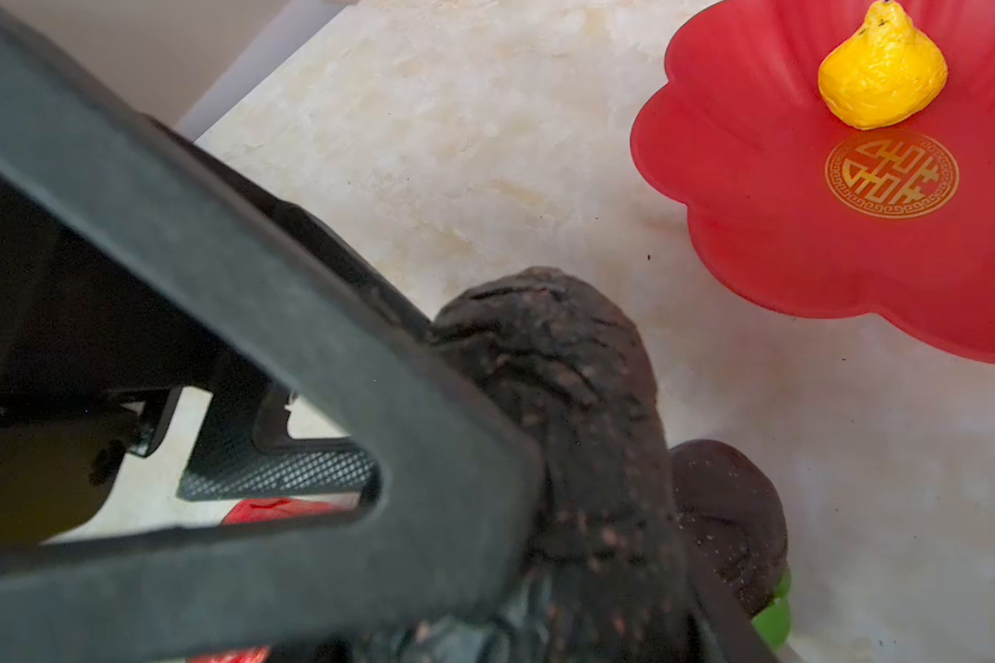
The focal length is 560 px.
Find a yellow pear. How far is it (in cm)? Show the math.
Position in the image: (883, 73)
Endpoints: (853, 33), (935, 96)
Apparent size = √((935 - 853)² + (96 - 33)²) = 103 px
Physical size ≈ 5.0 cm
Distance from the camera = focal length × physical size / apparent size = 560 × 5.0 / 103 = 27.2 cm
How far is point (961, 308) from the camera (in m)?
0.23
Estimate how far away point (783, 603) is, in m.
0.19
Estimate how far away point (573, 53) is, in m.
0.45
